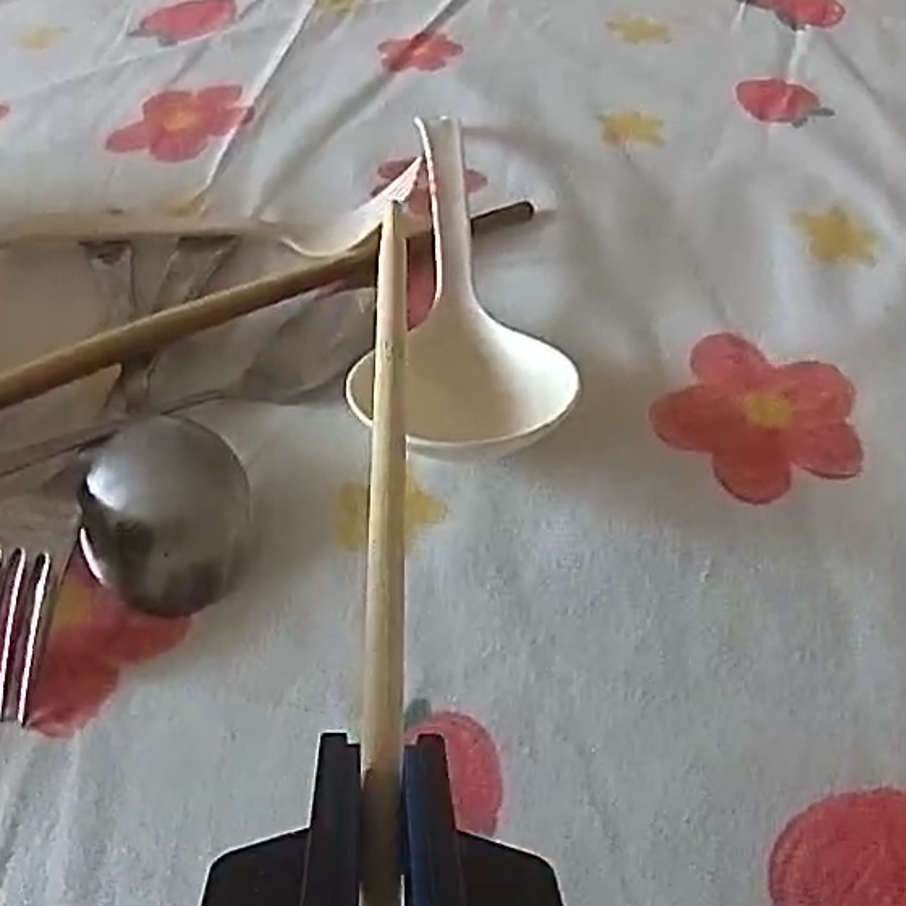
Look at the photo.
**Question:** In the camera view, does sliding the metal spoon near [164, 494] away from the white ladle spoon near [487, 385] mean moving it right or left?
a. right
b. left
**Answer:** b

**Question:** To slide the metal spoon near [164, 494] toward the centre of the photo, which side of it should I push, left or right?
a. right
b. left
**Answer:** b

